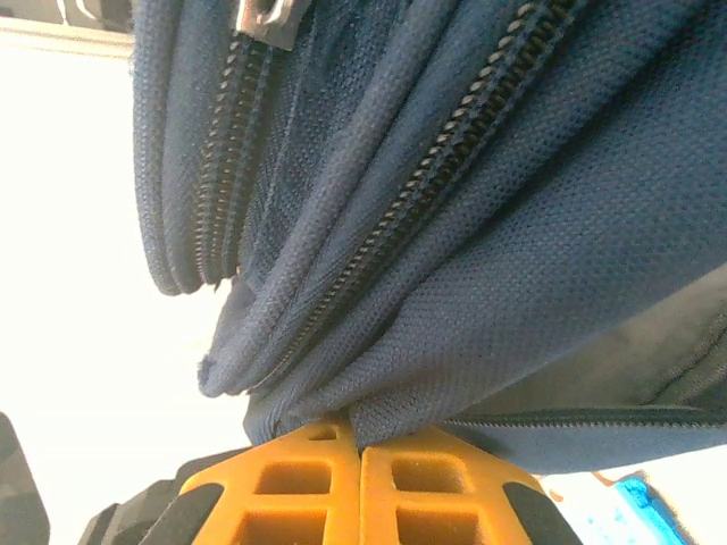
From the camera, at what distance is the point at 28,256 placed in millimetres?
577

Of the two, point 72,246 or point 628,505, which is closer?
point 628,505

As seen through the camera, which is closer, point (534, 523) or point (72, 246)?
point (534, 523)

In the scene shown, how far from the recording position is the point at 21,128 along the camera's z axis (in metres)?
0.59

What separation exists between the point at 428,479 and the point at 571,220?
1.83 inches

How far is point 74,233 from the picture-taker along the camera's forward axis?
1.995ft

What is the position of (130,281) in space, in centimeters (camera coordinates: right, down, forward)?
(-33.2, 1.6, 64.0)

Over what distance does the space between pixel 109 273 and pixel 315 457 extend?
0.66 metres

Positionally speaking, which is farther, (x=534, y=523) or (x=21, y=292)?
(x=21, y=292)

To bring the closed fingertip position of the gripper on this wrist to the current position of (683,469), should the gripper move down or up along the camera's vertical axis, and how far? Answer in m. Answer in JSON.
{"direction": "down", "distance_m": 0.043}

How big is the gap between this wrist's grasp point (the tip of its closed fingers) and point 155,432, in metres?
0.66

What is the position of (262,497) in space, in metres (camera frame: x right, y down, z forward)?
(-0.013, 0.031, 0.060)

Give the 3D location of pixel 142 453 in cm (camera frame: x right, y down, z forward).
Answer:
(-31.0, 26.2, 63.1)

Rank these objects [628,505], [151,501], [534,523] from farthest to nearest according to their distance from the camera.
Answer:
1. [628,505]
2. [151,501]
3. [534,523]

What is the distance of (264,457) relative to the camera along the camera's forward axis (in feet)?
0.23

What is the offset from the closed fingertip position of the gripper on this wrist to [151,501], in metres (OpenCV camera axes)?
(-0.070, 0.042, 0.052)

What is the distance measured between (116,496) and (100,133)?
51.1cm

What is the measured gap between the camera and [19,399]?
1.828 feet

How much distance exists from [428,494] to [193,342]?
2.229ft

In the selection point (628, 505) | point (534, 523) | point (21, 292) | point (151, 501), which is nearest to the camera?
point (534, 523)

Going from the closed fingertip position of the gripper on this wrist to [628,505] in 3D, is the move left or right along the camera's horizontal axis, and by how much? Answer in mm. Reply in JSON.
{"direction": "right", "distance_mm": 114}

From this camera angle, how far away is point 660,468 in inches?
7.03

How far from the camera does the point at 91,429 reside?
1.961ft

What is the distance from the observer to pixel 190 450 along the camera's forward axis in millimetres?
668

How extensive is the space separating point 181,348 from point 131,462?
0.17m

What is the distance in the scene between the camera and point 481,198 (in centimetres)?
7.0

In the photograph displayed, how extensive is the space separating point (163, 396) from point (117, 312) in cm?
13.9
